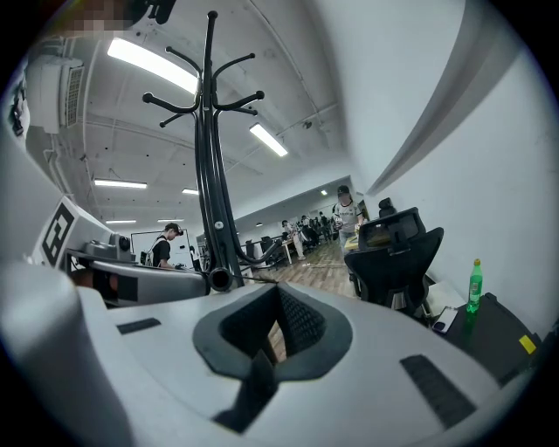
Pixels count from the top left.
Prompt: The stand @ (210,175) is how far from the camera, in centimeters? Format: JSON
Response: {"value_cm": 18.5}

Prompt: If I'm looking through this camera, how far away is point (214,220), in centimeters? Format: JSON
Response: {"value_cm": 17.7}

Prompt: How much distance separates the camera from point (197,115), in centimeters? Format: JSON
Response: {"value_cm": 20.4}

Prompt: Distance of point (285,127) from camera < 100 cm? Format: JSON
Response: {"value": false}

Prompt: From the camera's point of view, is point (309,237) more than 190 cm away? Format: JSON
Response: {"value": true}

